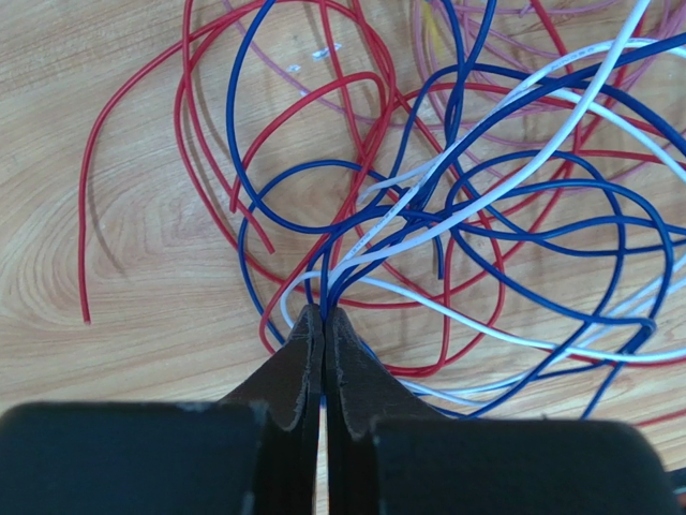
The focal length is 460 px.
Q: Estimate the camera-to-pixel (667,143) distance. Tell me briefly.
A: It's about 16.1 centimeters away.
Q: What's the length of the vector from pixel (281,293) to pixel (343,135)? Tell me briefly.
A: Somewhere around 5.8 centimeters.
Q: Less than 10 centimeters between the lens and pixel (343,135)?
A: No
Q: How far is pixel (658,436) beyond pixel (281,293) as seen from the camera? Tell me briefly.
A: Something like 4.0 centimeters.
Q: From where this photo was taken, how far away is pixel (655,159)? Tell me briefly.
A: Approximately 15.9 centimeters.
